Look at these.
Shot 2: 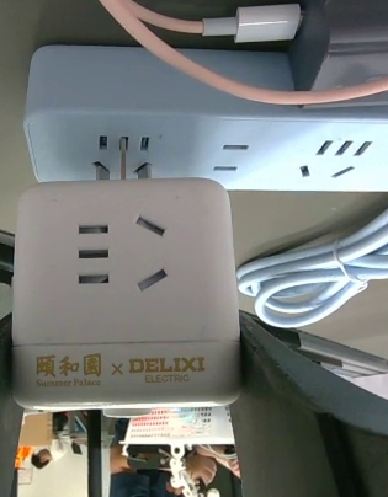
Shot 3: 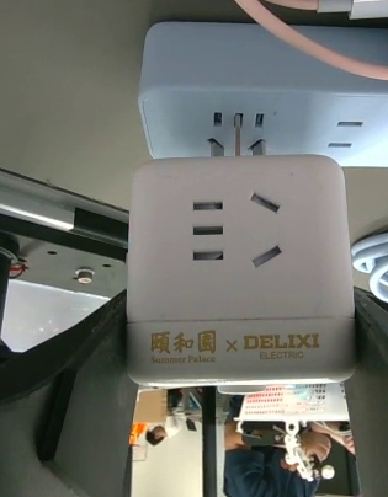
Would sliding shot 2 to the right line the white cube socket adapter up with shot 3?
Yes.
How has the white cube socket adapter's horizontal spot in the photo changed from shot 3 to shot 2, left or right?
Left.
